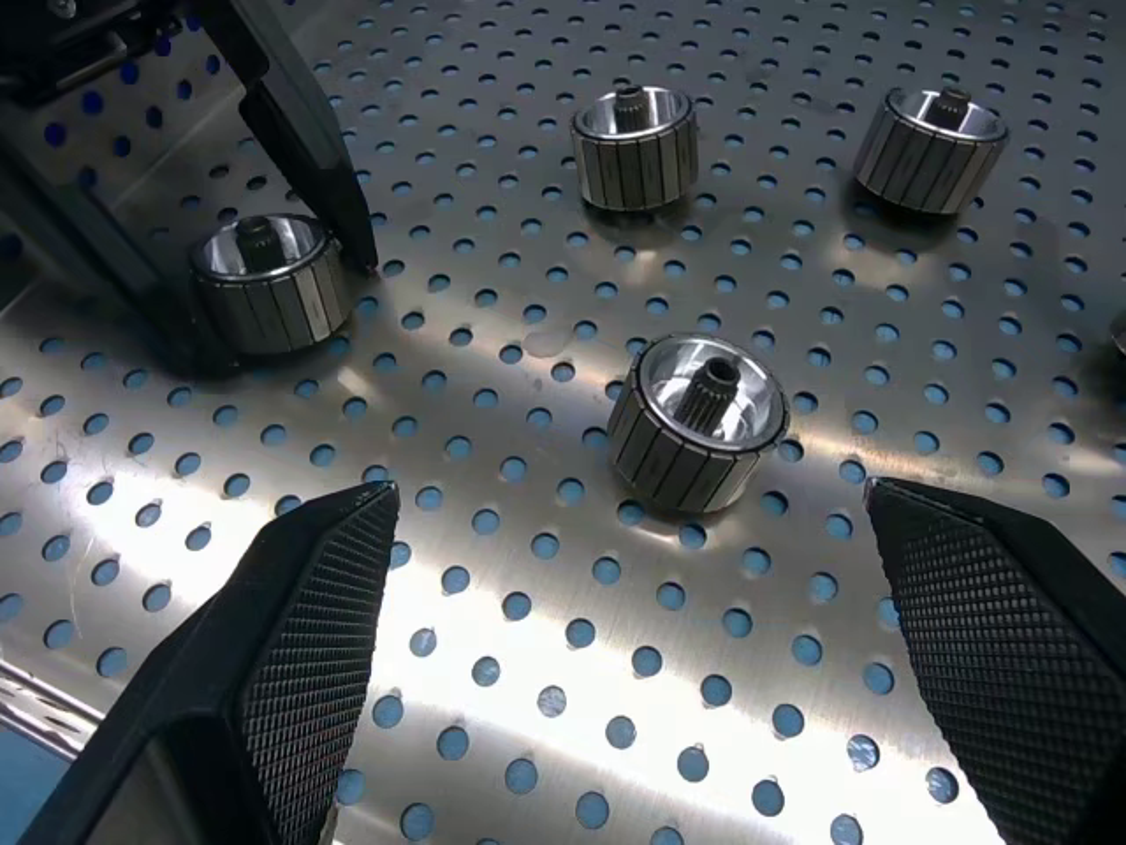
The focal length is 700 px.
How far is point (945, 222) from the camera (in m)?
0.231
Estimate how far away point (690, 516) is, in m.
0.174
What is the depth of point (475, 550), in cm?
17.0
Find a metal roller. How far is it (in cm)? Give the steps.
Pixel: (701, 409)
Endpoints: (639, 495), (742, 350)
Apparent span = sqrt((742 - 639)^2 + (495 - 350)^2) = 178 px
Physical span: about 4.3 cm
Distance = focal length * physical span / apparent span = 700 * 4.3 / 178 = 16.9 cm
